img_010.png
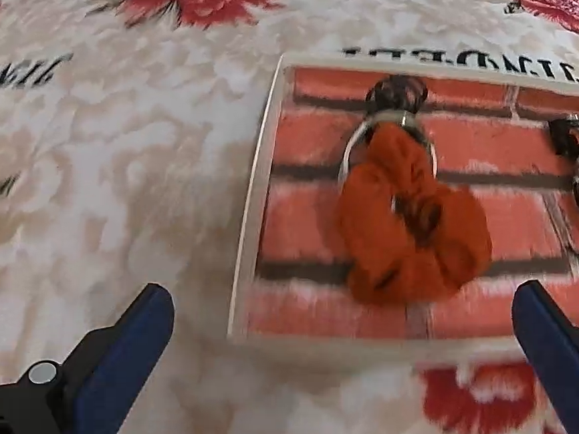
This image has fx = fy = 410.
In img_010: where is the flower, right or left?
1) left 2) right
2
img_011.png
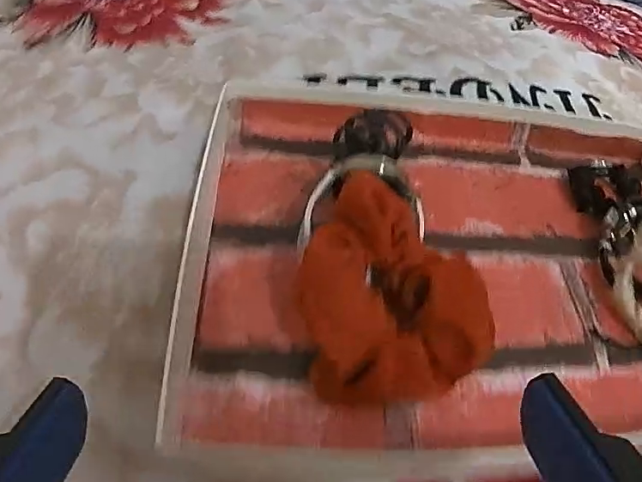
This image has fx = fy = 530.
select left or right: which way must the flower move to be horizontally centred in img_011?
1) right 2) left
2
